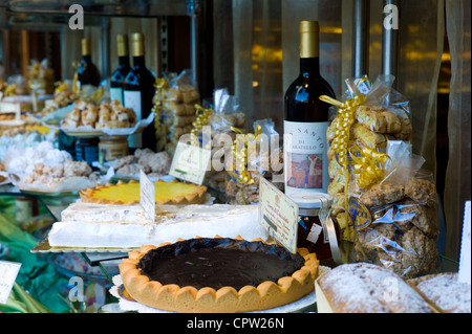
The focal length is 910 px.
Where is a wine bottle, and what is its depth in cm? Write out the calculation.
Position in the image: (306, 119)
Endpoints: (304, 191), (308, 21)
Size in pixels = √((308 − 304)² + (191 − 21)²) = 170 px
True size ≈ 27.9 cm
Depth = focal length × true size ÷ size in pixels = 910 × 27.9 ÷ 170 = 149.3 cm
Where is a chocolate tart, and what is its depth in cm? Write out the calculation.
Position in the image: (218, 274)
Endpoints: (122, 276), (317, 274)
Size in pixels = √((317 − 122)² + (276 − 274)²) = 195 px
True size ≈ 27.1 cm
Depth = focal length × true size ÷ size in pixels = 910 × 27.1 ÷ 195 = 126.5 cm
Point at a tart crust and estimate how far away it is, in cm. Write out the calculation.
Position in the image: (217, 296)
Endpoints: (125, 288), (312, 288)
Size in pixels = 312 − 125 = 187 px
True size ≈ 24.9 cm
Depth = focal length × true size ÷ size in pixels = 910 × 24.9 ÷ 187 = 121.2 cm
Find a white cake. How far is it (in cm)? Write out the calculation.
Position in the image: (147, 231)
Endpoints: (50, 231), (258, 221)
Size in pixels = √((258 − 50)² + (231 − 221)²) = 208 px
True size ≈ 34.4 cm
Depth = focal length × true size ÷ size in pixels = 910 × 34.4 ÷ 208 = 150.5 cm
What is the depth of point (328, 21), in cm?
184.8
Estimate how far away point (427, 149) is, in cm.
154.9
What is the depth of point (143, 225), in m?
1.505
